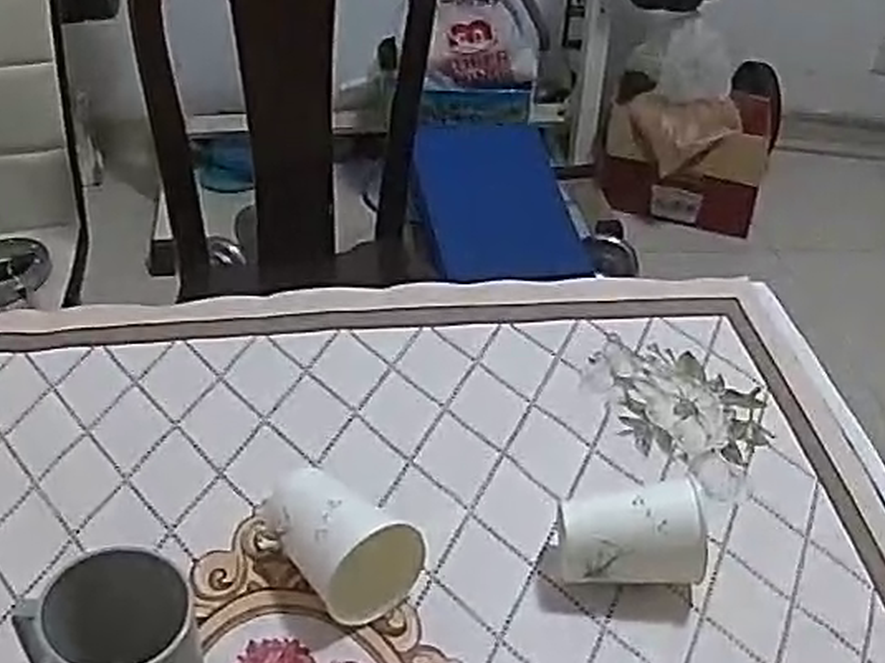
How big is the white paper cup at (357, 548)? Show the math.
Real span ~ 10.4 cm
Opposite edges: (302, 468), (397, 606)
Span in the image = sqrt((397 - 302)**2 + (606 - 468)**2) = 168 px
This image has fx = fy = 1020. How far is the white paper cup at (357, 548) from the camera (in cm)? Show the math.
Depth = focal length * real span / span in the image = 1020 * 10.4 / 168 = 63.1 cm
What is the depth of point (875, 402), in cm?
192.5
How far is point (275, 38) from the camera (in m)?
1.322
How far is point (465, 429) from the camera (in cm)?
75.9
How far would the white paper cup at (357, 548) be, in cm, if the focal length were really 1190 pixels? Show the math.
Depth = focal length * real span / span in the image = 1190 * 10.4 / 168 = 73.7 cm
